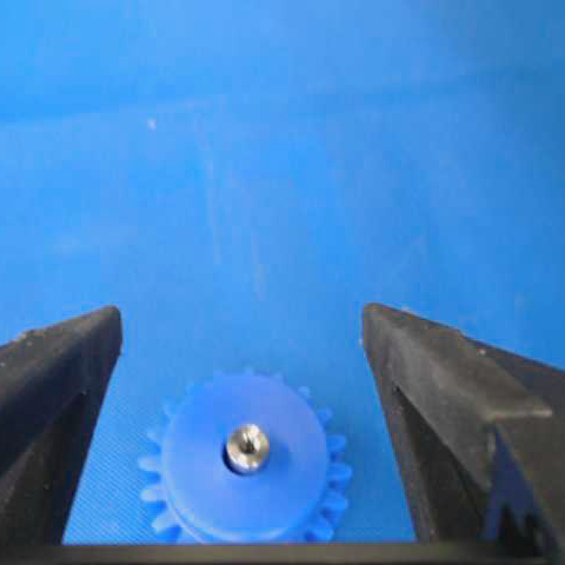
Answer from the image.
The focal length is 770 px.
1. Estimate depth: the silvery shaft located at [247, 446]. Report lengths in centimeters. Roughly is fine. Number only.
21
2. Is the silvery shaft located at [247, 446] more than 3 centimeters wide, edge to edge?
No
